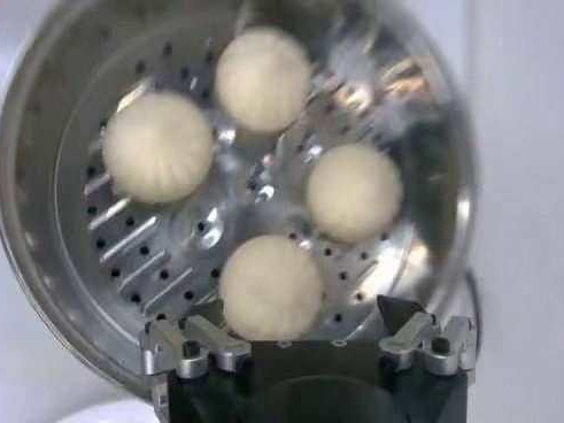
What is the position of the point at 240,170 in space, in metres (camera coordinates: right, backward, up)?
(-0.032, -0.300, 0.032)

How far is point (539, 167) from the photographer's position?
20.83 inches

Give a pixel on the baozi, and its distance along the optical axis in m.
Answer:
(157, 145), 0.247 m

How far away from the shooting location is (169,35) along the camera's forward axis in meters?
0.30

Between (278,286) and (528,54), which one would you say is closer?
(278,286)

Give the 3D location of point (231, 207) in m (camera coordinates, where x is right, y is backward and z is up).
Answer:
(-0.039, -0.294, 0.003)

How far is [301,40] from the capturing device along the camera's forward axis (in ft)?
1.05

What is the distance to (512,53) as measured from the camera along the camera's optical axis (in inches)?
21.44

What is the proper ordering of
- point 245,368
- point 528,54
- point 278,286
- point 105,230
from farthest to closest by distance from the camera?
point 528,54 > point 105,230 > point 278,286 > point 245,368

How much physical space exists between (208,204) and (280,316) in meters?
0.10

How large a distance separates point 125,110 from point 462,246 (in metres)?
0.24

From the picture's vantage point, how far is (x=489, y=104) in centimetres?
52.2

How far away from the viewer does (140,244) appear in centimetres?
27.5

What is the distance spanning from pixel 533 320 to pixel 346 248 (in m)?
0.36

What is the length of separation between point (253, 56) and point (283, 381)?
21.6 cm

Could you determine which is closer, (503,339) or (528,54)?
(503,339)

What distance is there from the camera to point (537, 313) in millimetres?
496

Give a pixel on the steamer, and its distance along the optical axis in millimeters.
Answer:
(24, 230), 204 millimeters

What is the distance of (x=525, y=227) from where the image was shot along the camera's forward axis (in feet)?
1.68
